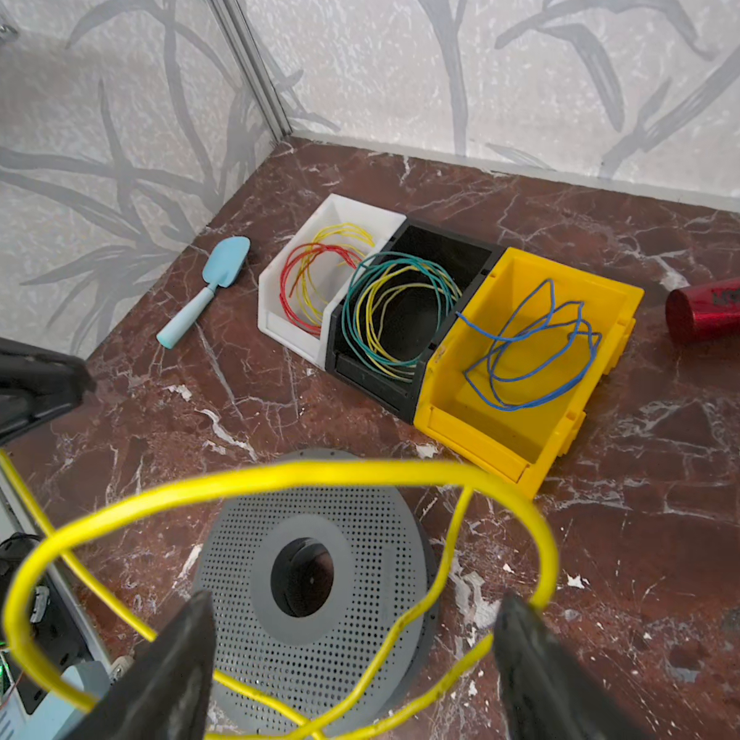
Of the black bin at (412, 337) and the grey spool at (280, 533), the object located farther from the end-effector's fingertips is the black bin.
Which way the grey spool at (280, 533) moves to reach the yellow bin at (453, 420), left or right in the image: right.
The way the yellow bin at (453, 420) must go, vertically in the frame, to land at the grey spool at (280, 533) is down.
